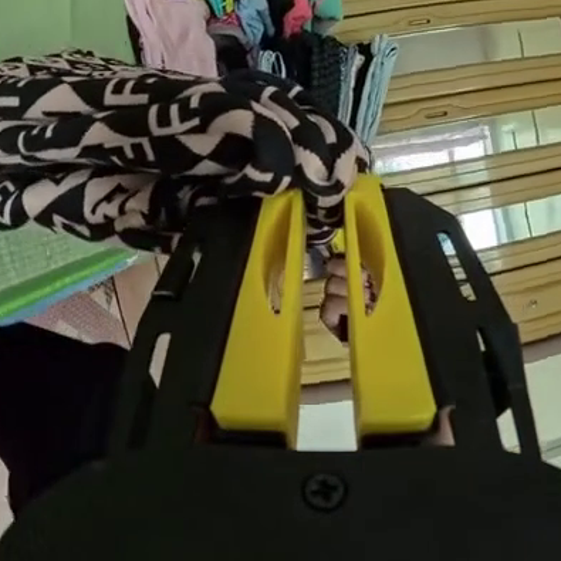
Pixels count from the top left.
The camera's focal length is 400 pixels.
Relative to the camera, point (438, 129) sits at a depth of 124.7 centimetres.
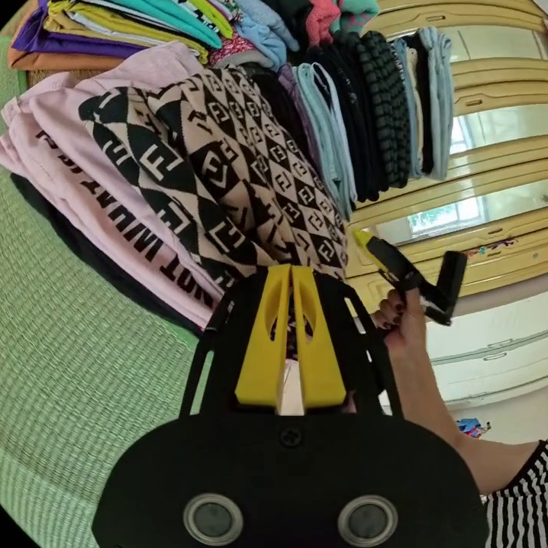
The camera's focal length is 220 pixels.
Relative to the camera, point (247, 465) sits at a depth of 4.1 centimetres.
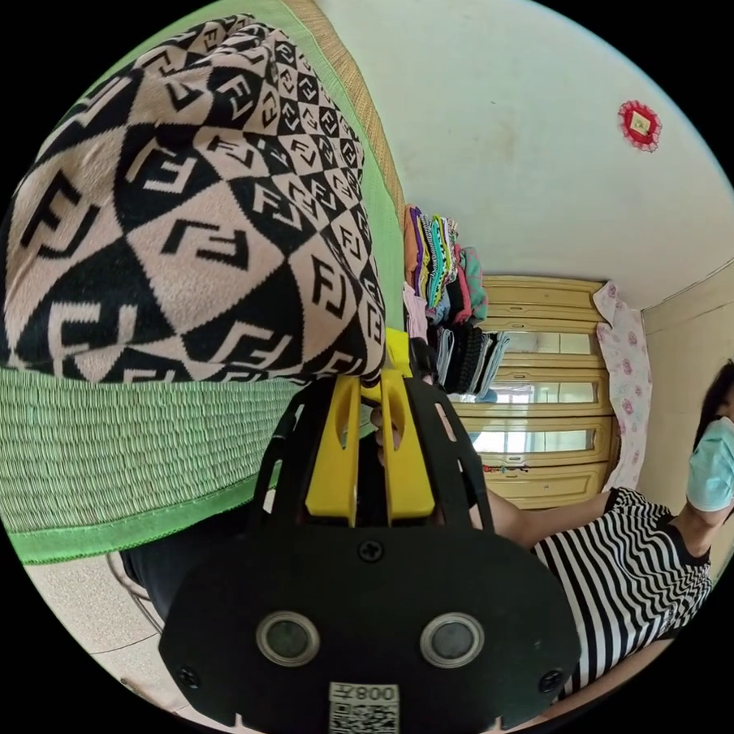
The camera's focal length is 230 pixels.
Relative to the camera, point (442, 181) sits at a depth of 74.4 centimetres.
